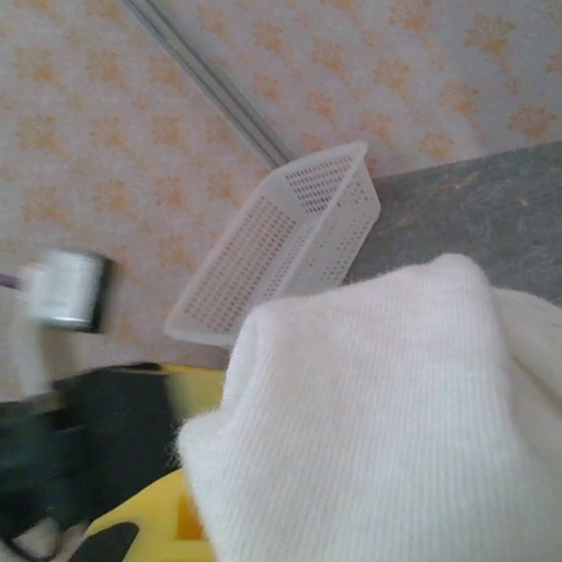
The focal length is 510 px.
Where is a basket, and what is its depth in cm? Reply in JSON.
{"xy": [290, 234], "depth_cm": 90.4}
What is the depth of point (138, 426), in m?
0.21
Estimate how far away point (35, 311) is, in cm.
25.1
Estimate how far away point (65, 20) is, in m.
0.70
